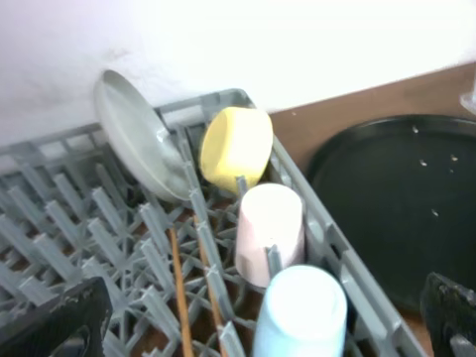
Which direction and how far sideways to align the fingertips with the yellow bowl seen at (x=238, y=138), in millimetres?
Left by 34 mm
how far should the hand go to the side and up or down to be in front of the cup seen at (x=301, y=320)
Answer in millimetres.
Right by 23 mm / down by 103 mm
how do i move the hand so it points straight at the chopstick seen at (x=186, y=341), left/right and up/down
Answer in millimetres.
Left by 73 mm / down by 188 mm
